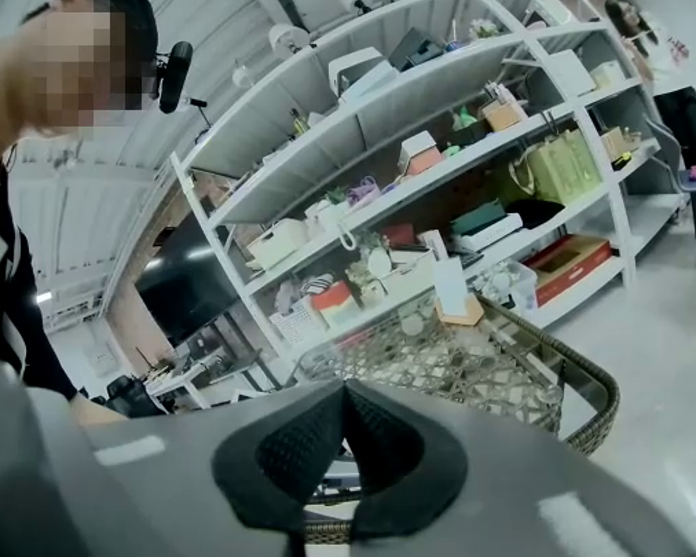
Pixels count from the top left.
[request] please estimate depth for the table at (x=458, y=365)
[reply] 12.8 in
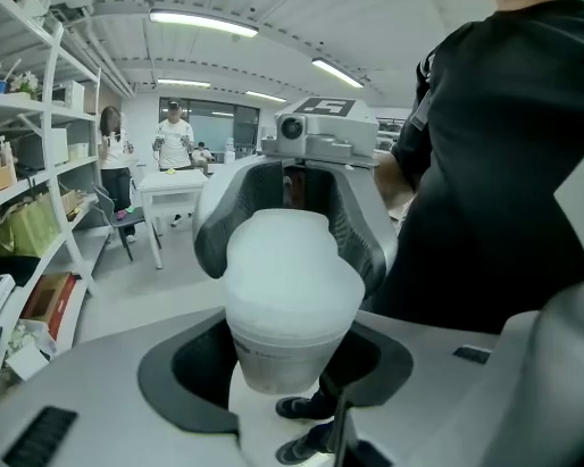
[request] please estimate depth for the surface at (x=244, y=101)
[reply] 175.5 in
